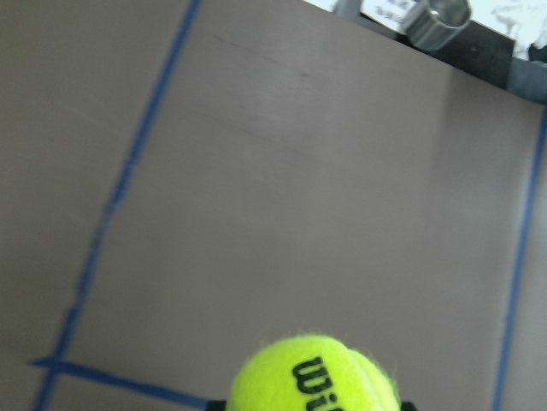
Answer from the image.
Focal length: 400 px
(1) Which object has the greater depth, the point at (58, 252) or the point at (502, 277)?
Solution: point at (502, 277)
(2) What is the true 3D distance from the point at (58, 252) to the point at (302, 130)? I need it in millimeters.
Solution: 244
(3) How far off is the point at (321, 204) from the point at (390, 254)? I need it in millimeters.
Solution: 84
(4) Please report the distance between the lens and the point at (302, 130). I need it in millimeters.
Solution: 389
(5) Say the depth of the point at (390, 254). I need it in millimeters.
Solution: 388
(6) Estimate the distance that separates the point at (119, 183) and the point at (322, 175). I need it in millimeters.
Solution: 188
